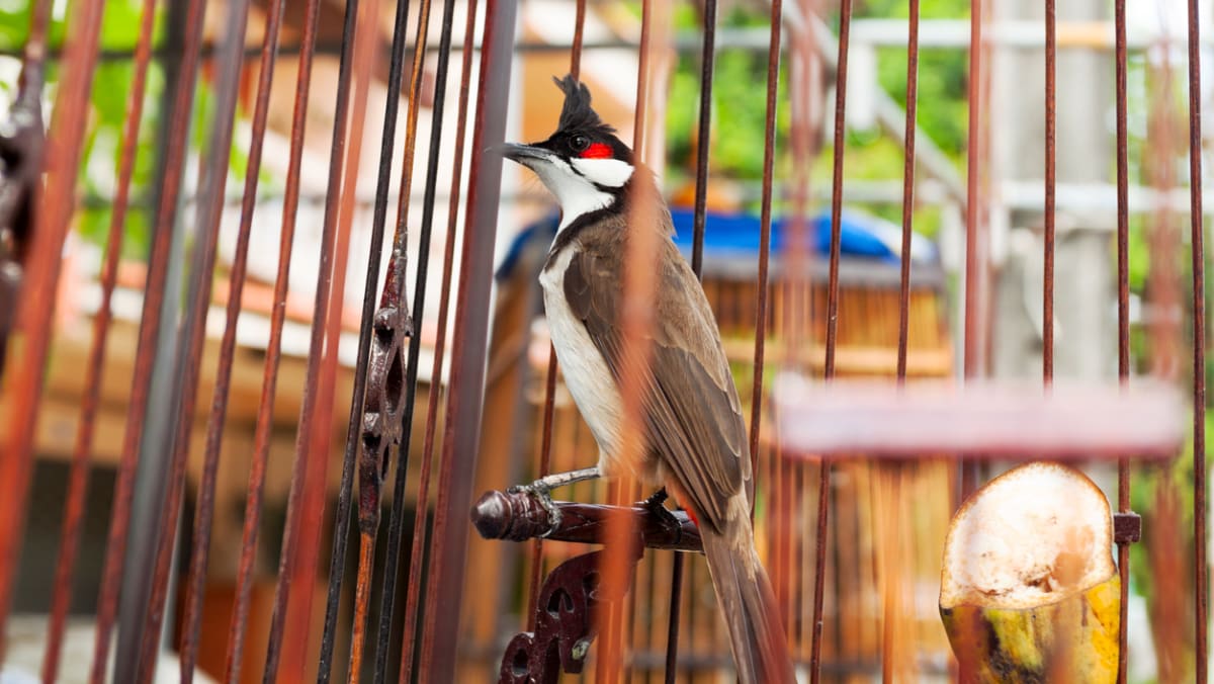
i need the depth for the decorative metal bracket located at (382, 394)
0.466 m.

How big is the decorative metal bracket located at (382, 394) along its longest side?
0.078 m.

